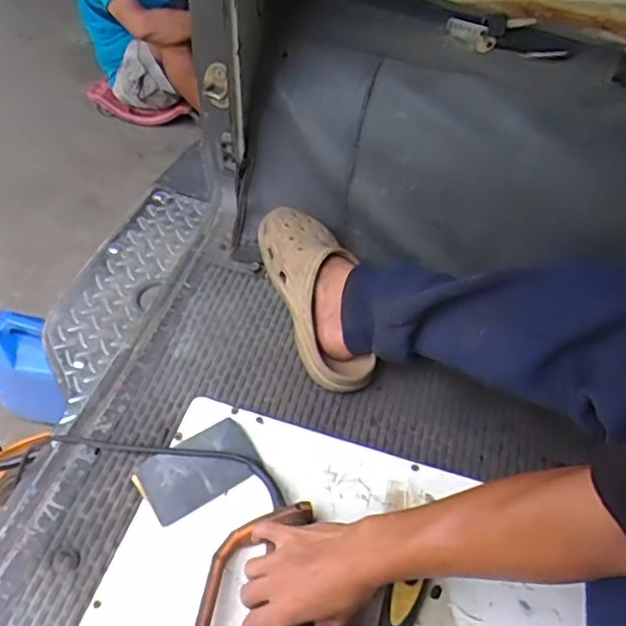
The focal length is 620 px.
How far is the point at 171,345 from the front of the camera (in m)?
0.762

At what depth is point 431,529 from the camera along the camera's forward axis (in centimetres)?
44.9

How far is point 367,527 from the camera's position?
497mm

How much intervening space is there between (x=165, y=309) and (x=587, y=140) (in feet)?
1.858

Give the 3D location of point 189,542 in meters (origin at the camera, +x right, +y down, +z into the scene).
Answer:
(-0.119, 0.220, 0.604)

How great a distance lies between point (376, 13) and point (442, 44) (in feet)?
0.337

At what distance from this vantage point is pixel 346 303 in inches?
27.91

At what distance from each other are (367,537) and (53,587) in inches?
11.91

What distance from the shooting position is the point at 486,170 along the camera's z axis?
748mm

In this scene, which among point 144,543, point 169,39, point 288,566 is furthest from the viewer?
point 169,39

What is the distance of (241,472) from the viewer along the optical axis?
642mm

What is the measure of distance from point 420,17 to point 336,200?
26.4cm

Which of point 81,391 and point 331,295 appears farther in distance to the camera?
point 81,391

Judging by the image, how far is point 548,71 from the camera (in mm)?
758

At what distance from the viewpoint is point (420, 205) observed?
0.795 m

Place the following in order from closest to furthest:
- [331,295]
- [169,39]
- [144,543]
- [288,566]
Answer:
1. [288,566]
2. [144,543]
3. [331,295]
4. [169,39]

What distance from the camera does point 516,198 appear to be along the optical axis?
29.58 inches

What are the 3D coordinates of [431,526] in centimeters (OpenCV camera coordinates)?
(8.4, 15.3, 45.0)

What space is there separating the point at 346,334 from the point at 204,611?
31.7 cm

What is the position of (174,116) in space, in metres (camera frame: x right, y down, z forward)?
(-0.578, -0.822, 2.593)

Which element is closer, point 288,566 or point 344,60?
point 288,566

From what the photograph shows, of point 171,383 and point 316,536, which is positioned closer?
point 316,536

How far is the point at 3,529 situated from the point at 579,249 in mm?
711
